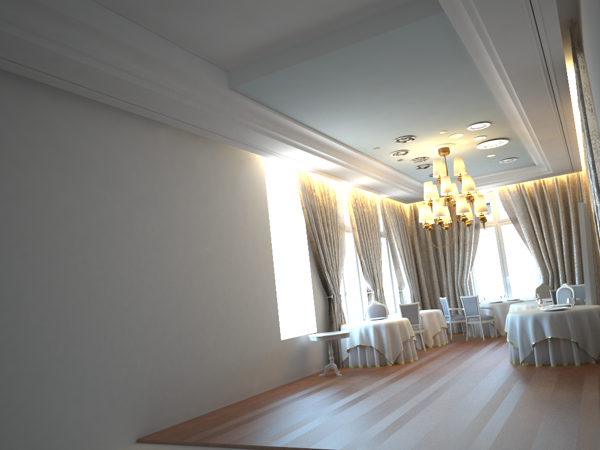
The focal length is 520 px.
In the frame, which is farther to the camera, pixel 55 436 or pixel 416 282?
pixel 416 282

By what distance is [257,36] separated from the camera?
20.2 ft

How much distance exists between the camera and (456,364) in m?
9.42

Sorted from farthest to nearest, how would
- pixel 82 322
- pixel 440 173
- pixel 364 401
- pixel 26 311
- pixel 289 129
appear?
pixel 440 173 → pixel 289 129 → pixel 364 401 → pixel 82 322 → pixel 26 311

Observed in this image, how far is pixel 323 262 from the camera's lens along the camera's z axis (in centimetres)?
1083

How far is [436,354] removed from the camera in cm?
1107

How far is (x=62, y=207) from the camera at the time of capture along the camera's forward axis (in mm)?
5868

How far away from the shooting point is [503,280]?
49.8ft

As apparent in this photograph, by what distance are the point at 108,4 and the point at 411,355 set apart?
26.8ft

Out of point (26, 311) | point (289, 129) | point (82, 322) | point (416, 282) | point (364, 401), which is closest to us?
point (26, 311)

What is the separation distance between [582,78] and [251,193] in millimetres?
5335

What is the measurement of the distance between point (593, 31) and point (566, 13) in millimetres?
2547

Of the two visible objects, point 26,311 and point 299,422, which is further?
point 299,422

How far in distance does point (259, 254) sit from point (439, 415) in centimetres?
434

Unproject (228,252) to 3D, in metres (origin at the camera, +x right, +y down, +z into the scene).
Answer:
(-1.16, 0.44, 8.38)

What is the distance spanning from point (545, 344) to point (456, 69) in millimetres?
4625

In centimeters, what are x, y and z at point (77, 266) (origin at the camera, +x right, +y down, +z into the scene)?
(-253, 47, 590)

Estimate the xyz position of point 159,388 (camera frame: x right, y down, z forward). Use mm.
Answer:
(-1807, 2093, 6664)

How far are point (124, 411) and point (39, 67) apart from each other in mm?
3943

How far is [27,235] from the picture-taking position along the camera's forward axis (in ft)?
17.9

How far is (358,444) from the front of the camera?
505 cm

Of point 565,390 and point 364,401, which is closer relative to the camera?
point 565,390

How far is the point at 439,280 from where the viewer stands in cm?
1587
